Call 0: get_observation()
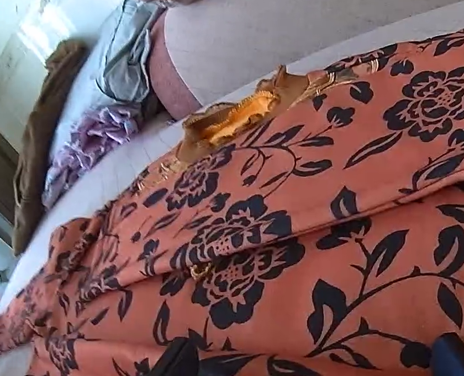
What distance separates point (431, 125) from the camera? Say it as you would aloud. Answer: One hundred sixty-three millimetres
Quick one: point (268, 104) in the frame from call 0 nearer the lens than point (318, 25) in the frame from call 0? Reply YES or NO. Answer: YES
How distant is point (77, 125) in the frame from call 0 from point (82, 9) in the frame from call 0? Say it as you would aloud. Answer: Four hundred fifty-four millimetres
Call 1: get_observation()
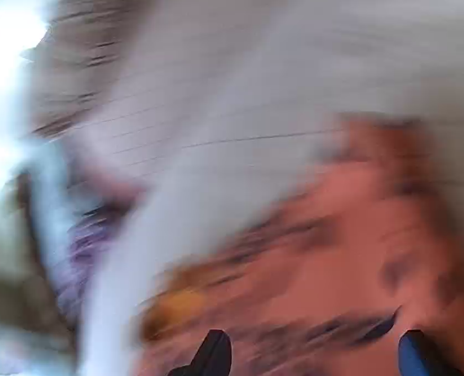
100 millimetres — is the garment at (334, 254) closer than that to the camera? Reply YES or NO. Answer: NO
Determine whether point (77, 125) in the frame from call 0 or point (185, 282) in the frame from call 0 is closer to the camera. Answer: Point (185, 282) in the frame from call 0
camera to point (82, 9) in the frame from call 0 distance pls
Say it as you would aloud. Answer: Nine hundred eleven millimetres
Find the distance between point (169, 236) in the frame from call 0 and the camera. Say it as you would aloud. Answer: Two hundred fifty-nine millimetres
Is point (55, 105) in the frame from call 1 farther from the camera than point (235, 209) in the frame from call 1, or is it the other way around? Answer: Point (55, 105) in the frame from call 1
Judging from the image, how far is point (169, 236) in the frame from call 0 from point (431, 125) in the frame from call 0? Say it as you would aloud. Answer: One hundred ninety-seven millimetres
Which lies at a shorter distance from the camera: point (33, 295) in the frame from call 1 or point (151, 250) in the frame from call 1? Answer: Point (151, 250) in the frame from call 1
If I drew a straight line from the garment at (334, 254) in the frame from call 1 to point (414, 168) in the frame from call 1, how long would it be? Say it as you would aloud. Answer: Fifty-nine millimetres
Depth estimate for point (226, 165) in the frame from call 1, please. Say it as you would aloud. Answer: Three hundred seventy-six millimetres
